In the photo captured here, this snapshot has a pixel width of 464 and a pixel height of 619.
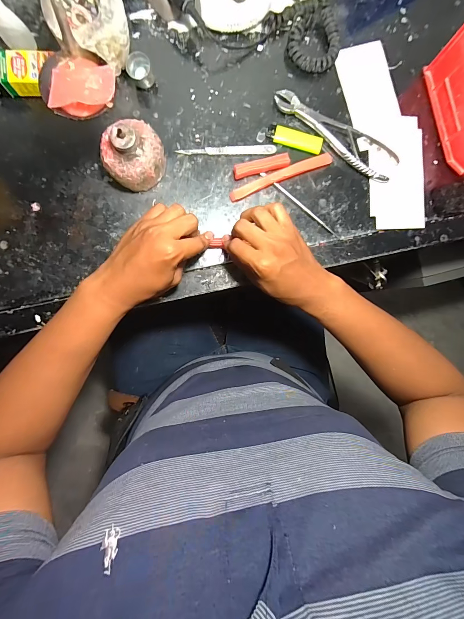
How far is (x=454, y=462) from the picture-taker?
28.4 centimetres

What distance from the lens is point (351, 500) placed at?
0.698 ft

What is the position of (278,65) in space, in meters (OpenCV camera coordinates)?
(0.065, -0.342, 0.407)

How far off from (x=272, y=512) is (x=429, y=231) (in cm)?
43.3

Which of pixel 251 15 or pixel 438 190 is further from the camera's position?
pixel 438 190

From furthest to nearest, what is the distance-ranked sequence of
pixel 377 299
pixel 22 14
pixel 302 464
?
pixel 377 299
pixel 22 14
pixel 302 464

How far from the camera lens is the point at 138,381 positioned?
575 mm

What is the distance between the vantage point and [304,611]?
0.155 meters

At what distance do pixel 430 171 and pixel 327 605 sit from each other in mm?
514

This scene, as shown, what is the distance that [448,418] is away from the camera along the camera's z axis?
1.131 ft

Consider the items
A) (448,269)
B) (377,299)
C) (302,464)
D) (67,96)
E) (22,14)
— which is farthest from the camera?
(377,299)

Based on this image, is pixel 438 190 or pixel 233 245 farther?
pixel 438 190

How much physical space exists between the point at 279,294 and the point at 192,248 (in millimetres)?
117

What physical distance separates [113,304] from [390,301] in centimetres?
115.9

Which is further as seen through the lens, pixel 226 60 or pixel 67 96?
pixel 226 60

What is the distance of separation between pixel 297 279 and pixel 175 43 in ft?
1.200

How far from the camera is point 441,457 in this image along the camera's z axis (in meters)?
0.295

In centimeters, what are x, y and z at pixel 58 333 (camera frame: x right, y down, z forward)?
(-19.2, 2.6, 32.2)

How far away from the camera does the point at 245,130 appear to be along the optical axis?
0.407 meters

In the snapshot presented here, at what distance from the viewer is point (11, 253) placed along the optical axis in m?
0.382

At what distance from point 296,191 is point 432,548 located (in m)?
0.396

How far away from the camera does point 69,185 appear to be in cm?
39.0

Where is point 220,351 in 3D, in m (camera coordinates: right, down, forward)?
(-0.025, 0.086, 0.600)
